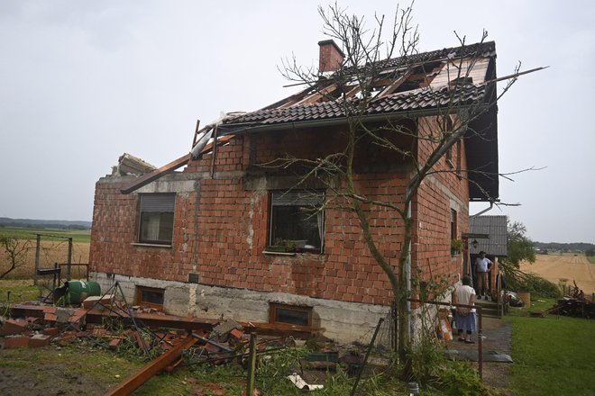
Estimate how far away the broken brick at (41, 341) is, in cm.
632.8
